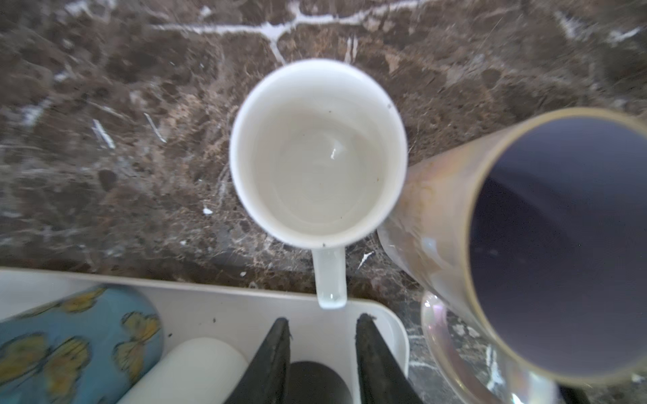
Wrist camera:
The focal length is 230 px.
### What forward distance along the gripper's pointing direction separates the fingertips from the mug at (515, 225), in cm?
Still 5.7 cm.

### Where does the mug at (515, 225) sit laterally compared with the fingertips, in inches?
4.8 in right, roughly.

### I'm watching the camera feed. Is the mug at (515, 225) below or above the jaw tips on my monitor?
In the image, the mug at (515, 225) is above the jaw tips.

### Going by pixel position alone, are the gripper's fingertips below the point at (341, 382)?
No.

